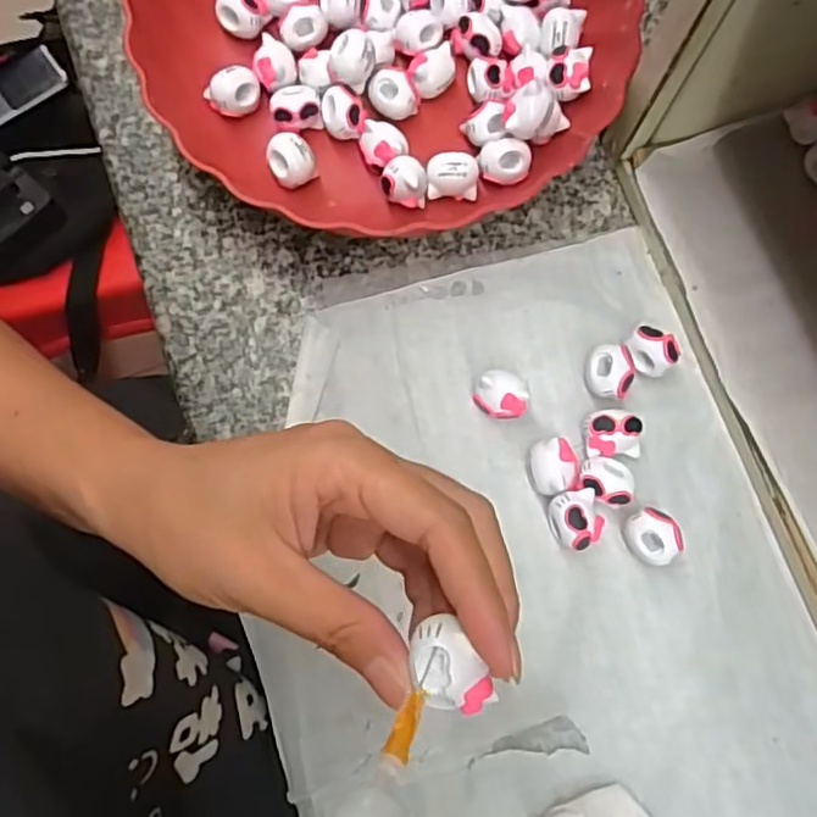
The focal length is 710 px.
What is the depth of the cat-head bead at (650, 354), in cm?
33.7
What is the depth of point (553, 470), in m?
0.32
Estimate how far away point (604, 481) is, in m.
0.32
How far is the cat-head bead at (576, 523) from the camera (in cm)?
31.8
